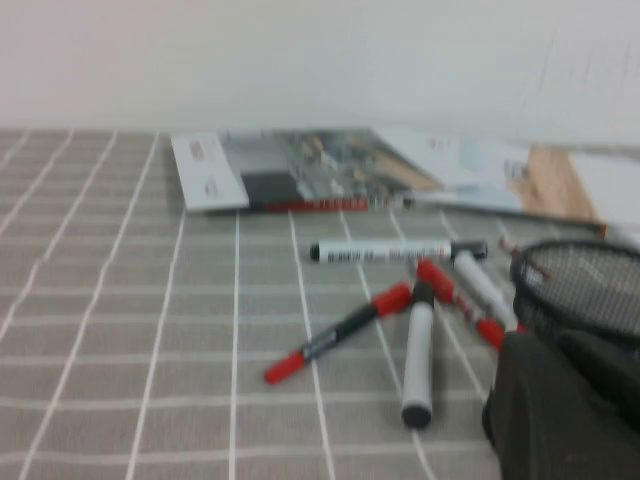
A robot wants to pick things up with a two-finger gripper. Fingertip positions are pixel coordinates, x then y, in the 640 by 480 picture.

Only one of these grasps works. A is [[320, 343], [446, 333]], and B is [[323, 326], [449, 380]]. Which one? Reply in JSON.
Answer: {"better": "B", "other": "finger_hits_object"}

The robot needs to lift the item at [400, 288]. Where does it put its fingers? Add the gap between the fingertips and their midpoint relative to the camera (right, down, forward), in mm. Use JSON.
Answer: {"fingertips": [[323, 320], [450, 357]], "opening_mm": 85, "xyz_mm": [46, 58, 393]}

